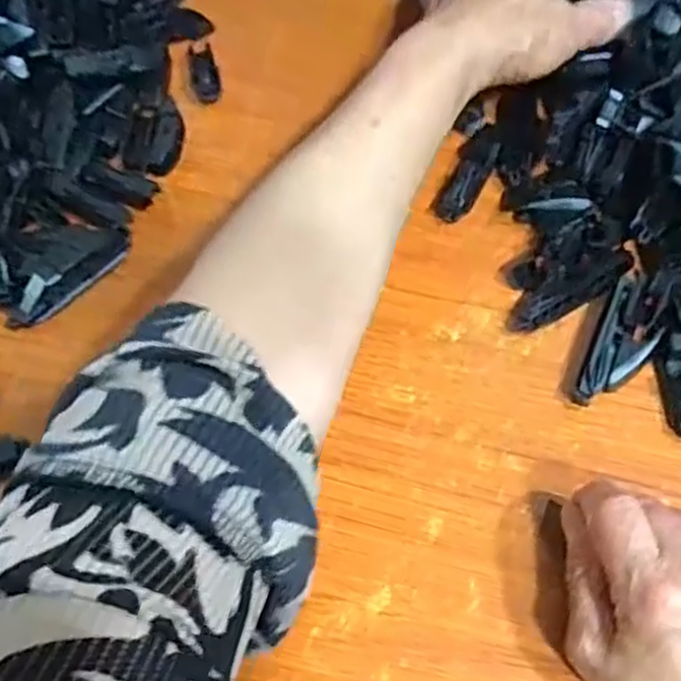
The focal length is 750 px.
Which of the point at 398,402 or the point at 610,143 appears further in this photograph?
the point at 610,143

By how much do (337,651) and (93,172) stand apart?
0.32 metres

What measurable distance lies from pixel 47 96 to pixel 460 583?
0.38 metres

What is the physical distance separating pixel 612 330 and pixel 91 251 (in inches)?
11.42

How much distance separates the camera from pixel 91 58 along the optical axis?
50.9 centimetres

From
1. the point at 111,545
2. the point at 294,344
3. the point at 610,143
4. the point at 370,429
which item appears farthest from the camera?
the point at 610,143

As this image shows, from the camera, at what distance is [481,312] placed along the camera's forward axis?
418 mm

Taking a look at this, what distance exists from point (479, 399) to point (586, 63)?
0.705ft

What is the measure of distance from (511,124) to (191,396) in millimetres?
323

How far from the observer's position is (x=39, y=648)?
171 millimetres

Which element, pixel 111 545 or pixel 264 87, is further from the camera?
pixel 264 87

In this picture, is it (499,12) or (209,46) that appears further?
(209,46)

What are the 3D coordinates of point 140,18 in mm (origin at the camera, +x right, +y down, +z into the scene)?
(-129, -208, 548)

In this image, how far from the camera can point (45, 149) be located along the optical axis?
484 mm

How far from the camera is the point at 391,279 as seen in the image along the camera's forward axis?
0.43 meters

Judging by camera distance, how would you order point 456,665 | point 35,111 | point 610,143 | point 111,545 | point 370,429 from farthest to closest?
1. point 35,111
2. point 610,143
3. point 370,429
4. point 456,665
5. point 111,545

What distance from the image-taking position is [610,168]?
438 mm

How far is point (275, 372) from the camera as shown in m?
0.26

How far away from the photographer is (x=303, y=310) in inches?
10.89

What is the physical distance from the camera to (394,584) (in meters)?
0.34

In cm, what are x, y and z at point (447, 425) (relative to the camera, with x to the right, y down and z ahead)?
(5.6, 4.5, 38.6)

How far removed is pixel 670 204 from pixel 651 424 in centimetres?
11.8

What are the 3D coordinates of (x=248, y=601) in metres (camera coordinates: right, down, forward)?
(-0.028, 0.080, 0.226)
